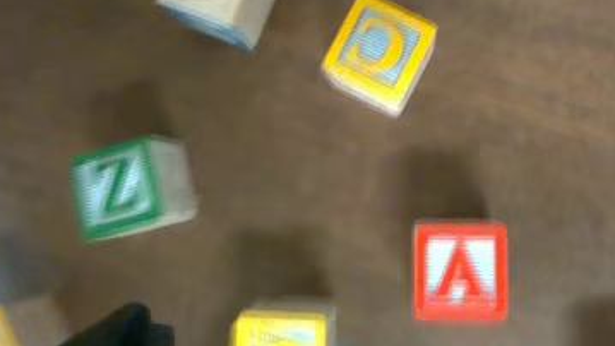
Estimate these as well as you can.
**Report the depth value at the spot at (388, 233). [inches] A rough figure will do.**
Looks like 9 in.

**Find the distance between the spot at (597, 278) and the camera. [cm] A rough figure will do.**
Close to 21 cm.

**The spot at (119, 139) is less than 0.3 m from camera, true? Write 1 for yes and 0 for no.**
1

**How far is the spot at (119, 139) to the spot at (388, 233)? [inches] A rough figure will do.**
That's roughly 5 in.

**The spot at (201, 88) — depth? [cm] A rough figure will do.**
Close to 24 cm.

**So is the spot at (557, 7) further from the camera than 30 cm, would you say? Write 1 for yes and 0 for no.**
0

